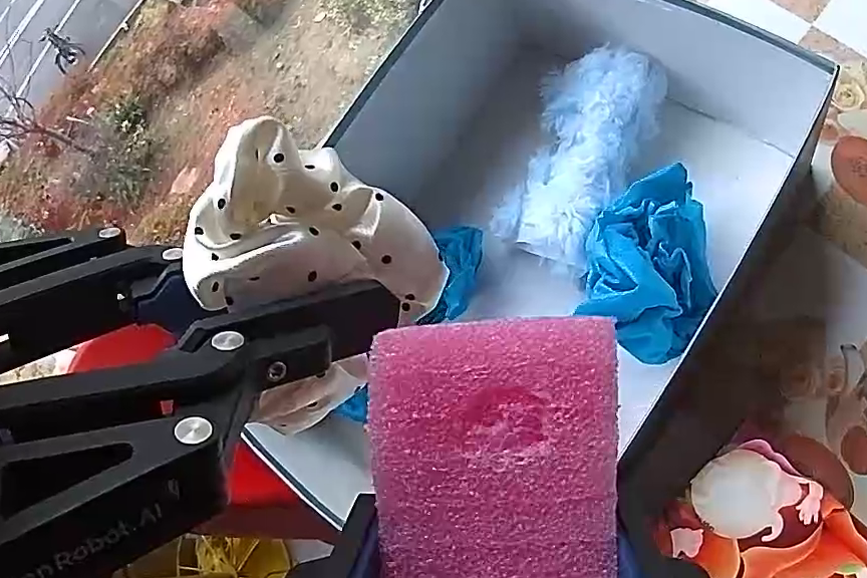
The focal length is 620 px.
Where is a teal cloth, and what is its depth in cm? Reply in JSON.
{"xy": [649, 278], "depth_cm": 25.4}
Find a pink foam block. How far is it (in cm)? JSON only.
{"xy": [493, 423], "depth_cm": 10.4}
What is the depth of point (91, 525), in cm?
8.1
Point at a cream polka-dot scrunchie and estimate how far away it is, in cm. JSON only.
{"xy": [281, 224], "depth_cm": 13.7}
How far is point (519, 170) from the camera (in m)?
0.363
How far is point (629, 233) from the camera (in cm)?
27.8
